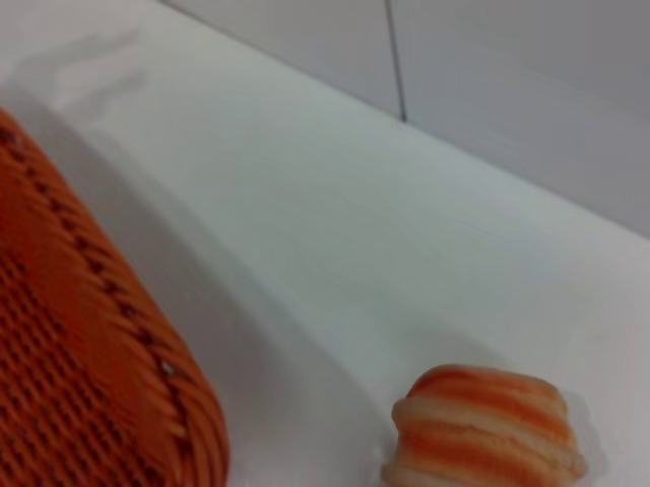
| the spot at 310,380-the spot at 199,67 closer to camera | the spot at 310,380 |
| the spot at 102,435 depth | 0.25 m |
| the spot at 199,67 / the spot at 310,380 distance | 0.23 m |
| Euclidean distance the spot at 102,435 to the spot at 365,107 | 0.21 m |
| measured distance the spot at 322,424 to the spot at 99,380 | 0.09 m |
